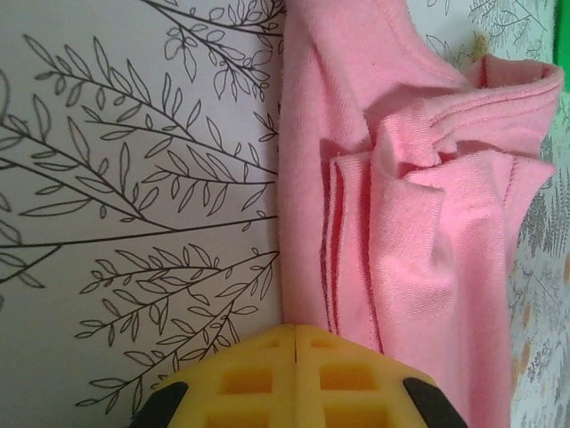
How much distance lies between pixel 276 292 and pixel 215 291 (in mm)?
19

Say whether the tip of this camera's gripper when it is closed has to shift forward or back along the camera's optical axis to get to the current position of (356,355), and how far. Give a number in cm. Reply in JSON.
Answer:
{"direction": "back", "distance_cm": 2.0}

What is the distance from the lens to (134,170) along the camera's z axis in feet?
0.21

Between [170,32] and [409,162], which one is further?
[409,162]

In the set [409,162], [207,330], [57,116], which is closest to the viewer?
[57,116]

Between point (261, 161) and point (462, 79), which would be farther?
point (462, 79)

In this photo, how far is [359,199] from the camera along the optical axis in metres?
0.09

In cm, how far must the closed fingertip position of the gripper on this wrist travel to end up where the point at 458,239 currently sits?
7.2

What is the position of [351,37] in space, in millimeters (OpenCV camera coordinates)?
(16, -45, 87)

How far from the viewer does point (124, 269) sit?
0.07 metres

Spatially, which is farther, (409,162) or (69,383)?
(409,162)

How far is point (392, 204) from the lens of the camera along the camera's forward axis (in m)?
0.09

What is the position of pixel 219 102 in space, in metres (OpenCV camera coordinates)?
(-0.015, -0.025, 0.077)

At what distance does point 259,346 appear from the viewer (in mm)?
79

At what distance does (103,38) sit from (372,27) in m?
0.07

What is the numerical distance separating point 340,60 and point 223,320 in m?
0.07

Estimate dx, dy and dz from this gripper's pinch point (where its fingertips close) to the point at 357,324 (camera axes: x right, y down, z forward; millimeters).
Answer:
(18, -3, 7)

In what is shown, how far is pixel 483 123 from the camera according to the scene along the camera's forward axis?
0.417 ft

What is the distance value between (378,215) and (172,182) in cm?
5.1

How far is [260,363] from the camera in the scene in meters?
0.07

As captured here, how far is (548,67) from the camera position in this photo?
0.15 meters

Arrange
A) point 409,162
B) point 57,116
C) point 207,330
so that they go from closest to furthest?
point 57,116, point 207,330, point 409,162

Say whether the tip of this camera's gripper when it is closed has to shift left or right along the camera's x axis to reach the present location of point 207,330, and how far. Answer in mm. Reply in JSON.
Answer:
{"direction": "left", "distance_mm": 20}

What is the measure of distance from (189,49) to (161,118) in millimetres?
16

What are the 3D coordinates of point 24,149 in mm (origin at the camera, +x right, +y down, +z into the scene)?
(-42, -10, 54)

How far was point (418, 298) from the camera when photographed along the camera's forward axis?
10.3cm

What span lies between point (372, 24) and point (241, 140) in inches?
1.87
